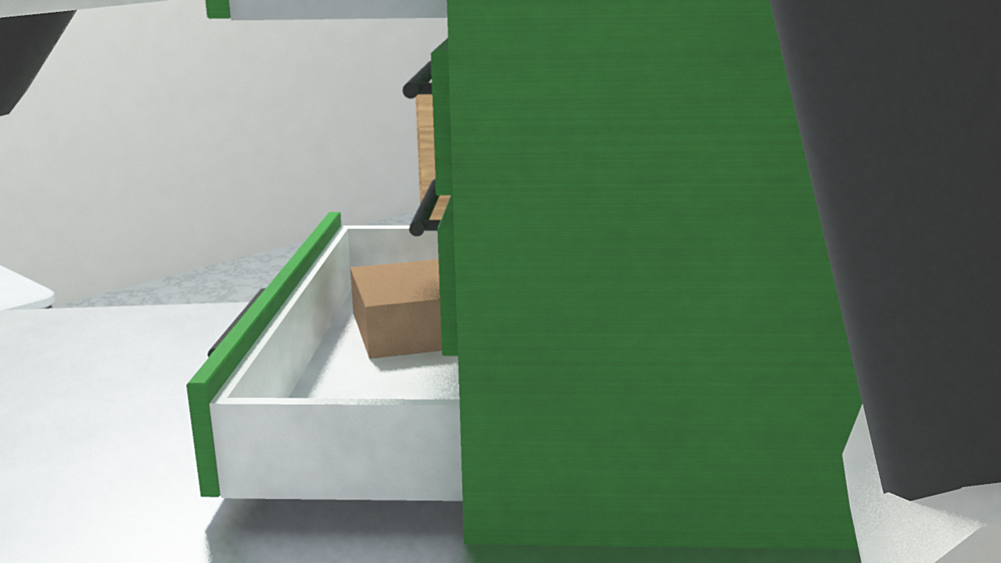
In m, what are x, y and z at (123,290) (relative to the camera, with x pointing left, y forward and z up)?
(1.407, 3.689, -0.034)

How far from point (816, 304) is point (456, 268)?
0.193m

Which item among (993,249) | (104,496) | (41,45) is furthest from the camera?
(104,496)

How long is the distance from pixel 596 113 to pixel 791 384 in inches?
7.29

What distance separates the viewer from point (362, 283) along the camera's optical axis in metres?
0.848

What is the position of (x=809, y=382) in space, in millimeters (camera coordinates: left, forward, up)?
(-170, 542, -56)

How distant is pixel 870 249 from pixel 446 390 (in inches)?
21.17

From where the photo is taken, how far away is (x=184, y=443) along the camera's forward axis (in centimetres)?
71.1

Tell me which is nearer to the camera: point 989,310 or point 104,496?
point 989,310

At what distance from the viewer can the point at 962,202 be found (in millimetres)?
215

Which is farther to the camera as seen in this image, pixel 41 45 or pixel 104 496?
pixel 104 496

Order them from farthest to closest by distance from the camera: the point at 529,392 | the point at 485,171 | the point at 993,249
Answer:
the point at 529,392
the point at 485,171
the point at 993,249

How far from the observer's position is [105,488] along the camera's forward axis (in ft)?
2.144

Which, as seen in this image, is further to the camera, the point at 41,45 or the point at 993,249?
the point at 41,45

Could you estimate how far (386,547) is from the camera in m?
0.584

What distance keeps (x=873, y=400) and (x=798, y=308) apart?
281 mm

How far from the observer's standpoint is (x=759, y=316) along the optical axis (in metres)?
0.531

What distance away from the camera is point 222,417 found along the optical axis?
0.593 m

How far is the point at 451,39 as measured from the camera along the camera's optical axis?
49.2 cm

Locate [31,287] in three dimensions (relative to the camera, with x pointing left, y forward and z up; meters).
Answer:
(1.091, 2.298, -0.014)

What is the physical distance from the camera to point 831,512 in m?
0.568

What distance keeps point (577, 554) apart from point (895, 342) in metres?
0.369

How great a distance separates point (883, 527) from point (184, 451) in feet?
1.799
